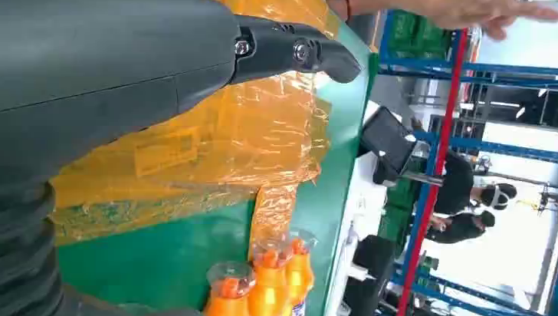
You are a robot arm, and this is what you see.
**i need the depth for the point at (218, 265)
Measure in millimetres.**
453 millimetres

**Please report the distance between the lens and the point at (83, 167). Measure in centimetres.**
26.1 centimetres

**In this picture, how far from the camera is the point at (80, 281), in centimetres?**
28.0 centimetres

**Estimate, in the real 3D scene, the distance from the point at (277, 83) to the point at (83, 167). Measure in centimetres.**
30.2 centimetres

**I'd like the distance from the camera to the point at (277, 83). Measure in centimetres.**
49.2 centimetres

